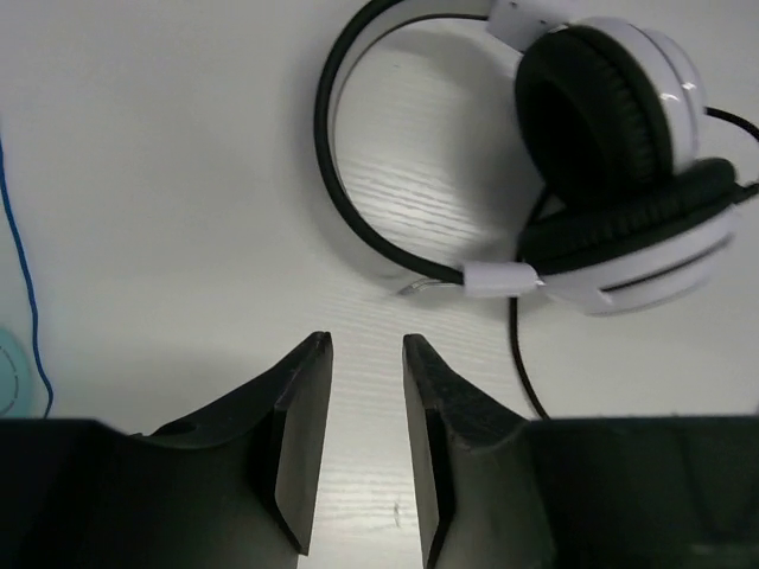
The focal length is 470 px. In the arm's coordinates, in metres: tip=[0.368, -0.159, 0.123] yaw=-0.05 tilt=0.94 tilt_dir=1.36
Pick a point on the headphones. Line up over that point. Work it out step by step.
Headphones: at (617, 178)
Going straight down, the gripper lands at: (328, 327)
Gap right in the picture: about 0.118 m
Gap up in the picture: about 0.068 m
Picture right, in the arm's axes = (cos(yaw), sin(yaw)) = (cos(-0.05), sin(-0.05)) = (0.999, -0.050)
Picture up, in the arm's axes = (-sin(yaw), cos(yaw)) = (0.050, 0.999)
Move = gap right * picture right + gap up * picture up = 0.118 * (0.999, -0.050) + 0.068 * (0.050, 0.999) = (0.121, 0.062) m
Target = tip + move = (0.368, -0.159) + (0.121, 0.062) = (0.489, -0.097) m
Distance to move = sqrt(0.121^2 + 0.062^2) = 0.136 m
Already lined up (within 0.02 m)? 0.136 >= 0.02, so no
